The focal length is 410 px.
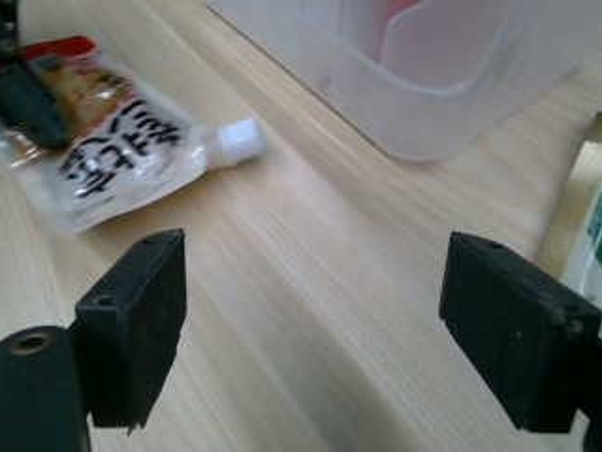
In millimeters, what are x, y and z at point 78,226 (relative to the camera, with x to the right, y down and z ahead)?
(-99, 0, 174)

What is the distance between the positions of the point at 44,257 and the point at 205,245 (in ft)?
0.249

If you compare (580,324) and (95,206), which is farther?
(95,206)

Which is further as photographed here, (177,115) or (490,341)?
(177,115)

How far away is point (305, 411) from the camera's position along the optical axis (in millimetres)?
141

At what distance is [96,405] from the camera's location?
0.067 metres

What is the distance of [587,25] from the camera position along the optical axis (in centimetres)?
18.1

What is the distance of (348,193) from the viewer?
18.8 centimetres

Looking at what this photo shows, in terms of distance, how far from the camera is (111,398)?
0.218 feet

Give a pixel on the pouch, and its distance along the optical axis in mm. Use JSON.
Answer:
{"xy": [110, 153], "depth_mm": 184}

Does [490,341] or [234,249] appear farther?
[234,249]

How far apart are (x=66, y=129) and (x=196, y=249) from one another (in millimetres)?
88

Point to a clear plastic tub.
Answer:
(443,85)

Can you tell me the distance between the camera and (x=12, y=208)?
0.194 m

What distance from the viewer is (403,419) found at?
5.48 inches

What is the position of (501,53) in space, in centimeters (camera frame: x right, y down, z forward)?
(6.7, -5.8, 14.1)

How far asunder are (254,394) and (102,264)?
89 mm

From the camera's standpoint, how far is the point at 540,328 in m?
0.071
